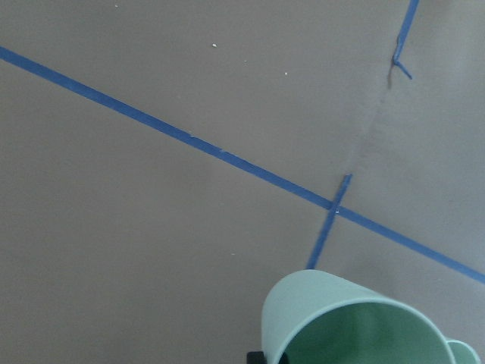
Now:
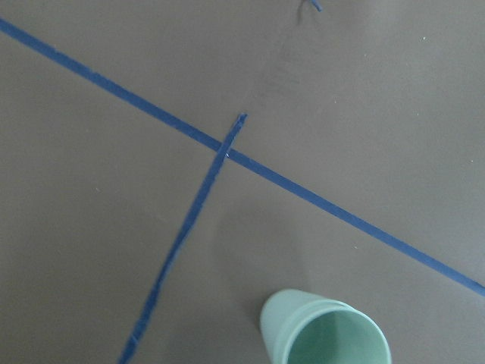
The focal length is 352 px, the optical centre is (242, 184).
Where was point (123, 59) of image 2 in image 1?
[182, 100]
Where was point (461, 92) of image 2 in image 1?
[464, 133]
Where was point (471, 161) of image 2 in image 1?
[468, 192]
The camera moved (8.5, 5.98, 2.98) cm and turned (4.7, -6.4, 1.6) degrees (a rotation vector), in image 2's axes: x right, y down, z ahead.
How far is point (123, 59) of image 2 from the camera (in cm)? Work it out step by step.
In image 1: (182, 100)
Lens distortion: small
Corrected for the turn = (182, 100) rotated by (-4.7, 6.4, -1.6) degrees = (221, 132)
Parallax in x = 221 - 123 = 98 px
Pixels from centre = 221 - 242 = -21 px
Depth = (focal length * move right - pixels from centre * move ahead) / parallax = (352 * 8.5 - (-21) * 2.98) / 98 = (2992 - (-62.58)) / 98 = 3054.58 / 98 = 31.2 cm
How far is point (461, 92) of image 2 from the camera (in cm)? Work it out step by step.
In image 1: (464, 133)
Lens distortion: small
Corrected for the turn = (464, 133) rotated by (-4.7, 6.4, -1.6) degrees = (520, 152)
Parallax in y = 152 - 92 = 60 px
Pixels from centre = 152 - 184 = -32 px
Depth = (focal length * move down - pixels from centre * move ahead) / parallax = (352 * 5.98 - (-32) * 2.98) / 60 = (2104.96 - (-95.36)) / 60 = 2200.32 / 60 = 36.7 cm
